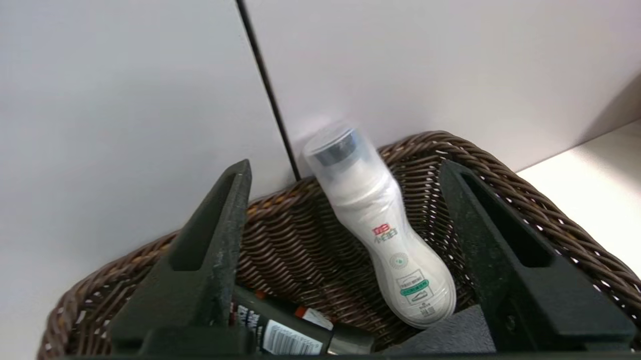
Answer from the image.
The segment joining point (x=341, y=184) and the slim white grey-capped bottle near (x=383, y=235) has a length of 40 mm.
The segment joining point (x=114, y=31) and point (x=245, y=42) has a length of 57 mm.
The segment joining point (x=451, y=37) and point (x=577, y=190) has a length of 221 mm.
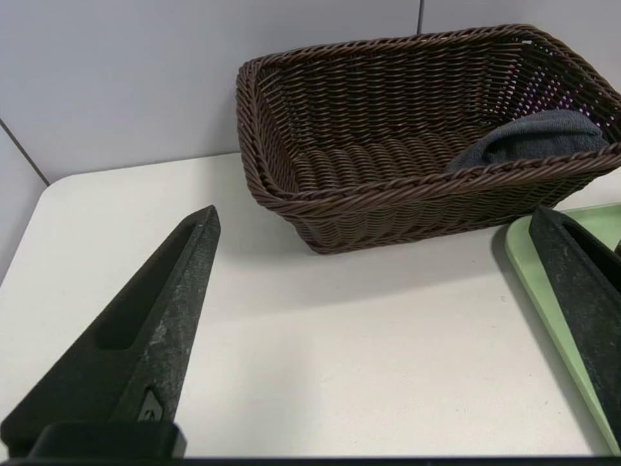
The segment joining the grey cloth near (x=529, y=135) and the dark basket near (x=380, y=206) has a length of 141 mm.
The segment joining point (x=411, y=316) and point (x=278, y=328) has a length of 102 mm.
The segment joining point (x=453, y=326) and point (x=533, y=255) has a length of 100 mm.
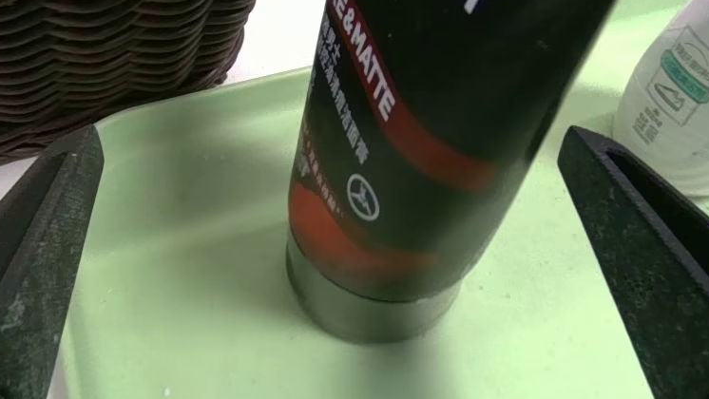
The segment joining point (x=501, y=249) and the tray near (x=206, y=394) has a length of 92 mm.
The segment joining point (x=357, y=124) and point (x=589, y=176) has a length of 44 mm.
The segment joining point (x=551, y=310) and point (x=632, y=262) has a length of 75 mm.
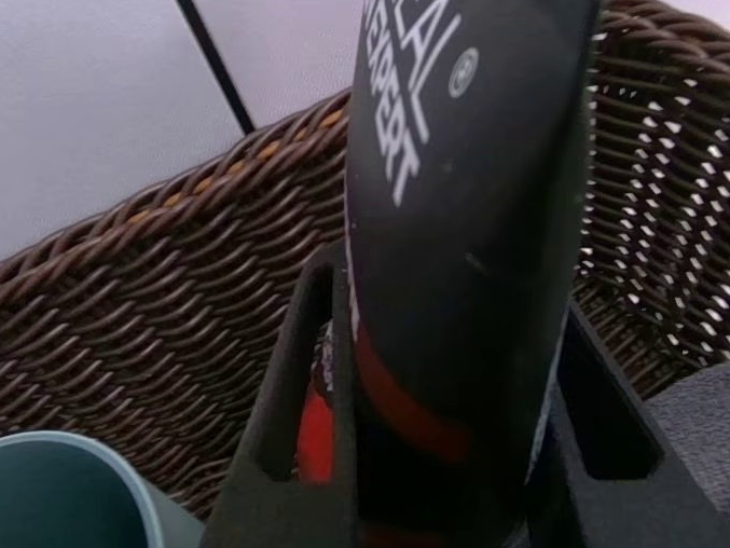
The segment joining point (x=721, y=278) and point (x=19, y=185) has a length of 205 mm.
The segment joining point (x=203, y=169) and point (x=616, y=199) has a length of 136 mm.
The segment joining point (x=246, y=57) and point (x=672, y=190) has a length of 134 mm.
